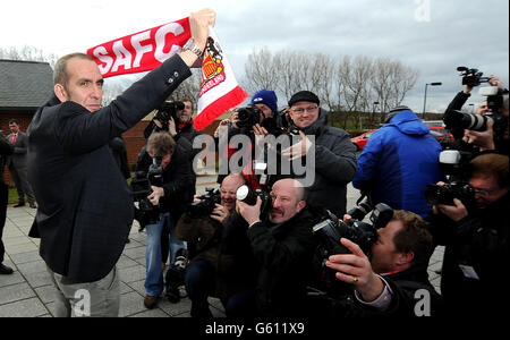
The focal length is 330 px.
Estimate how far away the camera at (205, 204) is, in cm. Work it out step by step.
Edge pixels: (192, 216), (219, 189)
True span: about 30.5 cm
Span in the image = sqrt((219 - 192)^2 + (216 - 189)^2) = 38 px
Distance = focal length * true span / span in the image = 330 * 30.5 / 38 = 264.9 cm
